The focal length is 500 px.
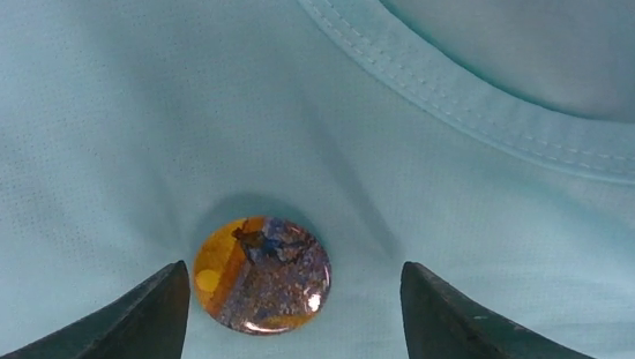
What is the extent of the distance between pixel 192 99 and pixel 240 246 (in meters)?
0.045

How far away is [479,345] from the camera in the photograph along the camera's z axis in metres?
0.086

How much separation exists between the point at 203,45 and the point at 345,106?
4.2cm

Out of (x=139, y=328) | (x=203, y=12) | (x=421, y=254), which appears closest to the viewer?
(x=139, y=328)

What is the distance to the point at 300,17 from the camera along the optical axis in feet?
0.441

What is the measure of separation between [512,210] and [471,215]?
0.041 feet

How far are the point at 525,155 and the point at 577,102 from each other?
0.021 m

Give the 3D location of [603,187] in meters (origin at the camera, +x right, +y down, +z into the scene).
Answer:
(0.084, 0.003, 0.149)

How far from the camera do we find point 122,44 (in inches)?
5.32

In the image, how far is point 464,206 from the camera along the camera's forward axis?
0.509ft

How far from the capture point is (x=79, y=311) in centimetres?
15.5

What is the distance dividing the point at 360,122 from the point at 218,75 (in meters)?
0.042

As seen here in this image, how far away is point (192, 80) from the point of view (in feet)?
0.456

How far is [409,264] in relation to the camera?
0.144 m

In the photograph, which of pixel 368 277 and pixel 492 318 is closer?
pixel 492 318

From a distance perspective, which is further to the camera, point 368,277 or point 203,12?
point 368,277

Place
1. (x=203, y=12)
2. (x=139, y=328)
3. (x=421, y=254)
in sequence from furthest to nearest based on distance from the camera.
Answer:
(x=421, y=254)
(x=203, y=12)
(x=139, y=328)

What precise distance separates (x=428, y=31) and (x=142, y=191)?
0.094 metres

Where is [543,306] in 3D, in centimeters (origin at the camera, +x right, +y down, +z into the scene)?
(7.5, 4.3, 16.6)

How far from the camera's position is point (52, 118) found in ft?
0.458

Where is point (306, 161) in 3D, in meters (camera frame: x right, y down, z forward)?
(-0.003, -0.005, 0.146)

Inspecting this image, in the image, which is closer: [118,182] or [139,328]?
[139,328]

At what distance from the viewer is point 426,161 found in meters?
0.150
